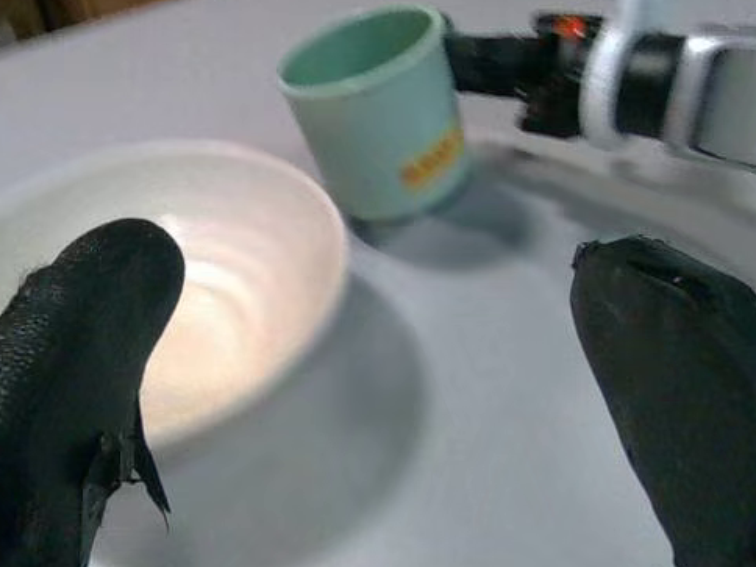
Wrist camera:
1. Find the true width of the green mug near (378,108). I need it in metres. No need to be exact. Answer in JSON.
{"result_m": 0.07}
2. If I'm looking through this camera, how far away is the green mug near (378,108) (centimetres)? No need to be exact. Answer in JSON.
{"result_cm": 28}
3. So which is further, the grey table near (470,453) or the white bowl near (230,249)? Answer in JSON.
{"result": "white bowl"}
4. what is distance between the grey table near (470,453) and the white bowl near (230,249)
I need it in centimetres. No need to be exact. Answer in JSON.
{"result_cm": 13}
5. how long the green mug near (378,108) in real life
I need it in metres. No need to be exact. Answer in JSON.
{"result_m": 0.11}
